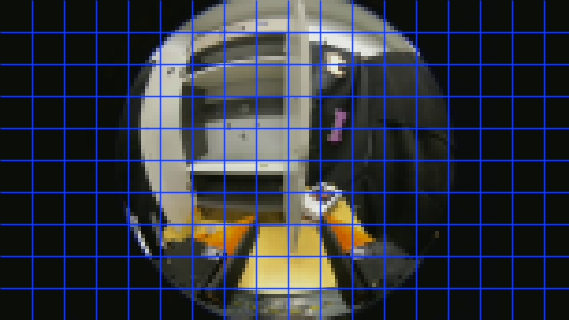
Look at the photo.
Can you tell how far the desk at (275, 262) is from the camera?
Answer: approximately 401 mm
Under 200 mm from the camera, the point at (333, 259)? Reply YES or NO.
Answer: YES
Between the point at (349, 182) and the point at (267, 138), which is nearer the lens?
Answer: the point at (267, 138)
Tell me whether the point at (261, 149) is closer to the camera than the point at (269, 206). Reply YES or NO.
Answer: NO
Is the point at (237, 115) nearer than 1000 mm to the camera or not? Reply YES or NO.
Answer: YES
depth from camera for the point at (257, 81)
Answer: approximately 489 mm
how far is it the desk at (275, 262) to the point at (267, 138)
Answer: approximately 634 mm
